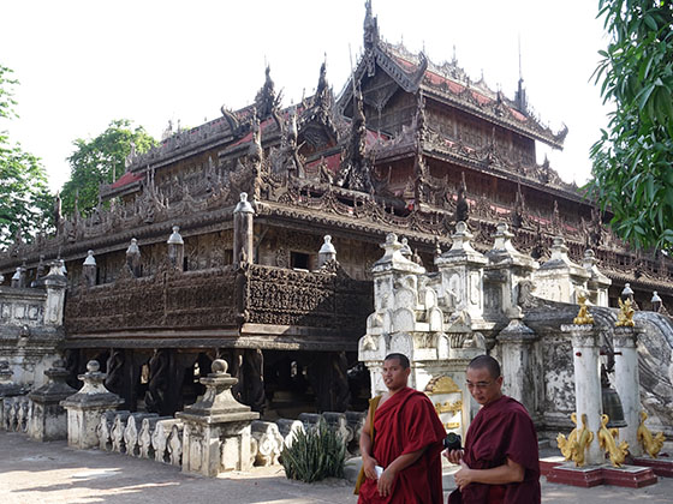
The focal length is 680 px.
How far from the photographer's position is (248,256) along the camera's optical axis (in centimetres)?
1282

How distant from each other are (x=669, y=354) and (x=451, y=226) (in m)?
8.75

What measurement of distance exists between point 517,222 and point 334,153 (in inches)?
261

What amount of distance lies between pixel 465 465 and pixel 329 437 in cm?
545

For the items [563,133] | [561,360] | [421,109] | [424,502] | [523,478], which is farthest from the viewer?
[563,133]

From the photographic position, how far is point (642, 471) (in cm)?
783

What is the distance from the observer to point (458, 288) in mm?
11065

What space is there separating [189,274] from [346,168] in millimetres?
7171

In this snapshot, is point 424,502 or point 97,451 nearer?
point 424,502

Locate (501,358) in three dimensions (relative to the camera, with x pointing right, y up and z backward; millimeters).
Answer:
(2679, -1723, -10981)

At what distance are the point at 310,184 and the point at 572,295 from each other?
6.97 metres

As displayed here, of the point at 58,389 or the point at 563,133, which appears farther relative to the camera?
the point at 563,133

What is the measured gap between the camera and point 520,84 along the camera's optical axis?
40.3 m

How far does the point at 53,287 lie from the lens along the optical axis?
60.5ft

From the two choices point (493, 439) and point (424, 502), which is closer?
point (493, 439)

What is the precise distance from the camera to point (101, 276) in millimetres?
22939

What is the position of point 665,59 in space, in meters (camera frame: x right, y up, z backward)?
(2.82, 1.65, -5.77)

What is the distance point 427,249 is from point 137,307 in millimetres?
7536

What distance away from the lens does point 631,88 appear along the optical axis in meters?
6.02

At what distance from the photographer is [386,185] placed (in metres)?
20.7

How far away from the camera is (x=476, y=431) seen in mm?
4074

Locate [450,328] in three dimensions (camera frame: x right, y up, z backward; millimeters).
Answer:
(1594, -1070, -9518)

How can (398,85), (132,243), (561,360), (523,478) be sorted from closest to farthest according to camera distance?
(523,478), (561,360), (132,243), (398,85)
